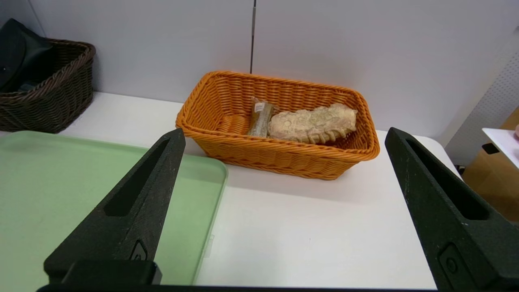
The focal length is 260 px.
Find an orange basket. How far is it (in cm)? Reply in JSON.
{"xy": [279, 157], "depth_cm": 39.3}
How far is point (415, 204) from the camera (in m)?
0.101
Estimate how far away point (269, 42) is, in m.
0.462
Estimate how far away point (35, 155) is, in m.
0.423
